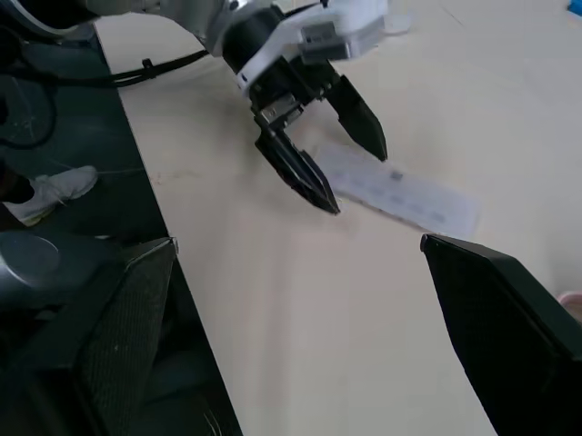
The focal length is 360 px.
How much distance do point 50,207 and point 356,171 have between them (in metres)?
0.939

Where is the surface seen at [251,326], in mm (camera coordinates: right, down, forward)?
(-23, 73, 241)

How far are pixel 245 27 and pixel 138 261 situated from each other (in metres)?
0.219

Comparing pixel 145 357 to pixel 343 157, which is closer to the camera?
pixel 145 357

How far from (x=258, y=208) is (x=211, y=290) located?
0.072 m

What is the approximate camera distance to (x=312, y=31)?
0.686ft

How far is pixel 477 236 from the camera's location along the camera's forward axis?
0.270m

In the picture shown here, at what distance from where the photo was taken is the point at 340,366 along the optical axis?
0.228 meters

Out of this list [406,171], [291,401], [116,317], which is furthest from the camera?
[406,171]

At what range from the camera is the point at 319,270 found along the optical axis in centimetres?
25.9

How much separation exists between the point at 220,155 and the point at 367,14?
0.161 metres

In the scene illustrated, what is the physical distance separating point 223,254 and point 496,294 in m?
0.215

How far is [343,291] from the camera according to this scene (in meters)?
0.253

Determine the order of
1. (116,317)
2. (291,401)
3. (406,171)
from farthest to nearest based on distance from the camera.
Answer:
(406,171), (291,401), (116,317)

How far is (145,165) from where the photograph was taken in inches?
12.08

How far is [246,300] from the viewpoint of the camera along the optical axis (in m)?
0.250

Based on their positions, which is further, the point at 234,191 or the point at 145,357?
the point at 234,191

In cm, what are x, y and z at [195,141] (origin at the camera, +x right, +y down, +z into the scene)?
(-8.0, -6.7, 31.5)

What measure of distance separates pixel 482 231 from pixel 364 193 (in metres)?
0.094

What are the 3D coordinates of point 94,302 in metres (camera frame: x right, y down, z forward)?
(-0.035, 0.015, 0.065)

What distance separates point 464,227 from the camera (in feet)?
0.900

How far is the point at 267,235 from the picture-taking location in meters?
0.271
